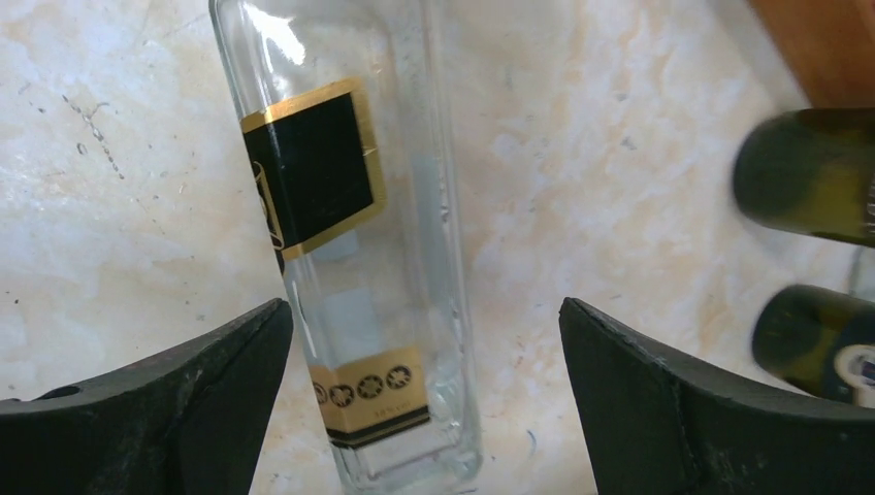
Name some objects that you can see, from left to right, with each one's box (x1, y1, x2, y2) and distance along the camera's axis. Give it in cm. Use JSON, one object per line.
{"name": "clear glass bottle", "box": [209, 0, 482, 494], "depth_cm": 12.7}
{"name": "dark green bottle", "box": [733, 109, 875, 248], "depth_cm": 23.7}
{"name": "dark green bottle", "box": [751, 285, 875, 407], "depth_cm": 28.6}

